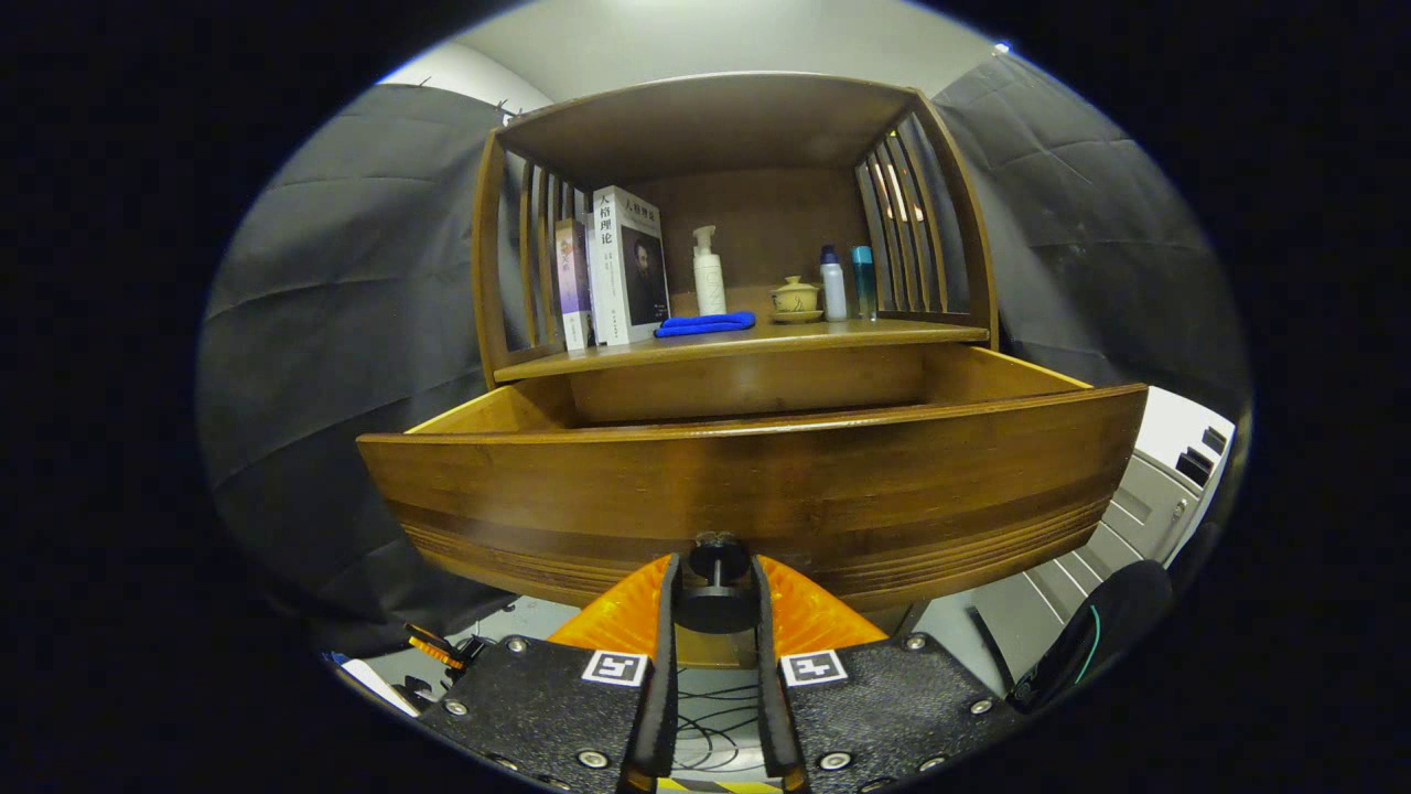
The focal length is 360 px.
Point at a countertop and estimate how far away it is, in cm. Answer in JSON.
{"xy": [761, 336], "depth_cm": 33.4}
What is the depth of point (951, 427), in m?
0.121
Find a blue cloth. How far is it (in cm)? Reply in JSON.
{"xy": [706, 323], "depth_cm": 48.8}
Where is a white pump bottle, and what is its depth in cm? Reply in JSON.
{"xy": [708, 270], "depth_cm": 50.3}
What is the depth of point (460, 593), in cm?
74.6
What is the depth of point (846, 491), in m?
0.135
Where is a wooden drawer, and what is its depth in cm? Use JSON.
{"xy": [750, 491], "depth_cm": 13.8}
